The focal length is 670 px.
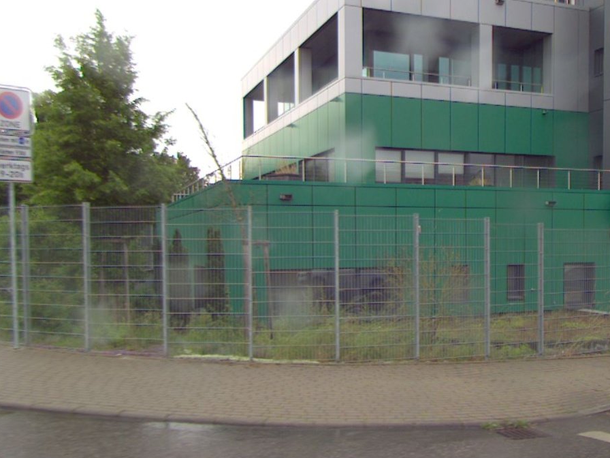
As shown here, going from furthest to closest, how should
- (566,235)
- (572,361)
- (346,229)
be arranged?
(566,235) → (346,229) → (572,361)

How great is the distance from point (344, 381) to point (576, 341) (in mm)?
5901

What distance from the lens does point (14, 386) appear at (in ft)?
25.3

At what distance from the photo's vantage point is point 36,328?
11.9 meters

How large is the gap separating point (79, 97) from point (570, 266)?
9.39 meters

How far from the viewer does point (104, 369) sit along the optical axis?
28.2 ft

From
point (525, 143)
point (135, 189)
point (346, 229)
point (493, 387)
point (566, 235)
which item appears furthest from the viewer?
point (525, 143)

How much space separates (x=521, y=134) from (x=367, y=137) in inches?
265

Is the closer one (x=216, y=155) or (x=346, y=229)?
(x=216, y=155)

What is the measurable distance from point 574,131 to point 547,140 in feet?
4.87

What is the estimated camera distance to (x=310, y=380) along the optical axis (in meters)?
8.19

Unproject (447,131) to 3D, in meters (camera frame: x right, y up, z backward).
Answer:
(5.49, 3.57, -25.58)

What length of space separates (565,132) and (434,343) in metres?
20.1

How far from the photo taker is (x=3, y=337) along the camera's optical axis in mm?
10778

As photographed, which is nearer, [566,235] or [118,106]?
[118,106]

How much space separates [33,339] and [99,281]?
2.93 m

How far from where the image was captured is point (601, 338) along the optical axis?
39.0ft

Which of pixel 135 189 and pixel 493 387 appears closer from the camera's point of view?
pixel 493 387

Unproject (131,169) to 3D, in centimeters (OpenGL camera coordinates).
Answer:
(-334, 109, -1345)

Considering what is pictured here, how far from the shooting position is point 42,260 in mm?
16352

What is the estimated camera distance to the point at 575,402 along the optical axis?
24.0 feet

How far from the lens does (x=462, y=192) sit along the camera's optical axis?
1954cm

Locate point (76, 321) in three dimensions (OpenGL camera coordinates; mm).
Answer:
(-4059, -1604, -12330)
